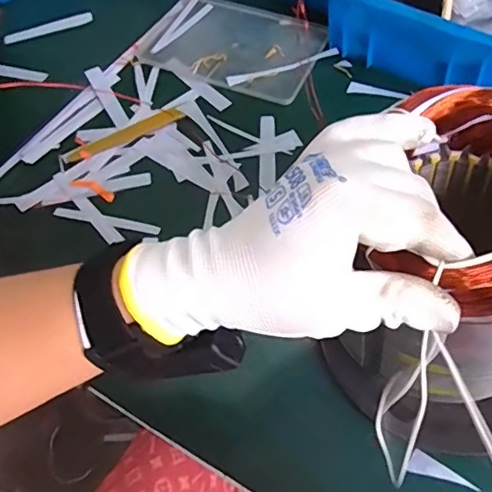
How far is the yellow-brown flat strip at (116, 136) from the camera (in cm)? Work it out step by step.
Edges: (64, 163), (181, 111)
True size ≈ 12.3 cm
Apparent size = sqrt((181 - 64)^2 + (163 - 111)^2) = 128 px
Focal length ≈ 540 px
Depth = focal length * true size / apparent size = 540 * 12.3 / 128 = 51.9 cm
